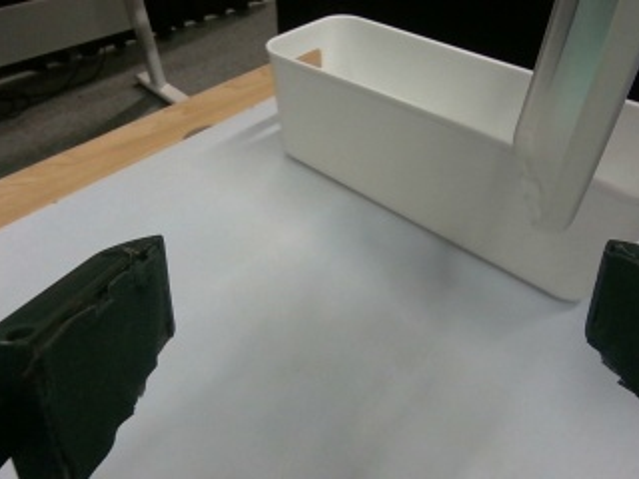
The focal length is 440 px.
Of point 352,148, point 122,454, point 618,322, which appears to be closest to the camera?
point 618,322

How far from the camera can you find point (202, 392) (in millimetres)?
234

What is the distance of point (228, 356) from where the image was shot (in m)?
0.249

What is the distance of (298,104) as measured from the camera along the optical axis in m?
0.325

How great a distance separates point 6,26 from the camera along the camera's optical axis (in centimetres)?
134.4

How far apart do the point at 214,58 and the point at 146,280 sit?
213.5 centimetres

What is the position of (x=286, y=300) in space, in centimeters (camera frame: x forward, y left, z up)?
(27.5, 2.1, -3.8)

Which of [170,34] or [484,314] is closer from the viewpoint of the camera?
[484,314]

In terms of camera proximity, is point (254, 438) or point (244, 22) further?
point (244, 22)

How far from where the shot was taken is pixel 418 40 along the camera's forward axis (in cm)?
32.8

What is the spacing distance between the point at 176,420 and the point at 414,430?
12.1 cm

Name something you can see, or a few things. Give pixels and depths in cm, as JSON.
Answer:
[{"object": "white bin", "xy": [436, 150], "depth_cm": 26.2}]

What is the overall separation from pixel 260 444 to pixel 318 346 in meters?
0.061

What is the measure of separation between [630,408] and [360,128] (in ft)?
0.747

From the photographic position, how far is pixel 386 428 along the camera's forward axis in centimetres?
21.8

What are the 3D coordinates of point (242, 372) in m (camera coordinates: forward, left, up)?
(0.241, 0.042, -0.073)

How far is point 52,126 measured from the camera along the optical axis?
160.7 cm

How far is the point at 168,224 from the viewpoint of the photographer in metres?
0.325
